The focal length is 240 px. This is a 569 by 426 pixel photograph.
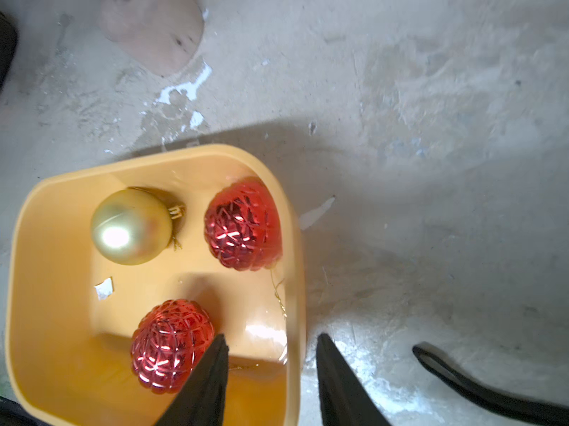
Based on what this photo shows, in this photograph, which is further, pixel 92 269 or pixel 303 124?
pixel 92 269

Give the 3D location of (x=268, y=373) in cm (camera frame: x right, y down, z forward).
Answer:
(-1.2, 11.0, 17.5)

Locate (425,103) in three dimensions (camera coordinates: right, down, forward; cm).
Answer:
(9.0, -6.5, 15.9)

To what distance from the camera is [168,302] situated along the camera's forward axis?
0.611 ft

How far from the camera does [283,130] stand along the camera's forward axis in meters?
0.189

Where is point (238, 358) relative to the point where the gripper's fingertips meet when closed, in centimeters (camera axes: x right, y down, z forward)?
(-3.1, 5.5, 8.9)

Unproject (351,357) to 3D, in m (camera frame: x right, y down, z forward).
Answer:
(0.043, 0.089, 0.161)

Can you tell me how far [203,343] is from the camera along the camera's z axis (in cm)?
17.3

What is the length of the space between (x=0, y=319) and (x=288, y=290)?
1.427ft

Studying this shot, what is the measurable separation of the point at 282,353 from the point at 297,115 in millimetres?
167

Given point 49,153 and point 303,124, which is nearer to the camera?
point 303,124

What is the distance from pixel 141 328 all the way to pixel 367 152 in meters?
0.203

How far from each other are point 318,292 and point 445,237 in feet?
0.279

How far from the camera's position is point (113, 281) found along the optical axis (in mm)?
229

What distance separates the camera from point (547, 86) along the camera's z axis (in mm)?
141

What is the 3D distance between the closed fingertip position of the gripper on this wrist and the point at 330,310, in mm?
82

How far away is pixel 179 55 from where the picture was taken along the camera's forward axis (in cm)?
21.5

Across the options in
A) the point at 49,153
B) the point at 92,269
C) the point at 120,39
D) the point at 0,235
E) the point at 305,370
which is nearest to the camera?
the point at 305,370

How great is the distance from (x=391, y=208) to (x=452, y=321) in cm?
7.0

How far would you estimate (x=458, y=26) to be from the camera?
15.7cm

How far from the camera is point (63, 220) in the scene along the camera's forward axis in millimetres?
204

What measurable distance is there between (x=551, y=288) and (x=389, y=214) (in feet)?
0.274

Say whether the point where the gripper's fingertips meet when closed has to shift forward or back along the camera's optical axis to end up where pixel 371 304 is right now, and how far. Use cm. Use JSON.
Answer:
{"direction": "forward", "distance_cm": 6.5}

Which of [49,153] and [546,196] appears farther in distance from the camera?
[49,153]

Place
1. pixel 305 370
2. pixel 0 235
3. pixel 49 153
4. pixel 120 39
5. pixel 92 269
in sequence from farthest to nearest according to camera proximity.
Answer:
1. pixel 0 235
2. pixel 49 153
3. pixel 92 269
4. pixel 120 39
5. pixel 305 370

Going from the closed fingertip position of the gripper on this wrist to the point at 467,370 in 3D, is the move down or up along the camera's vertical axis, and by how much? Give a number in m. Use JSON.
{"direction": "down", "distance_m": 0.033}

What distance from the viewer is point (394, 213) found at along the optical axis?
0.524ft
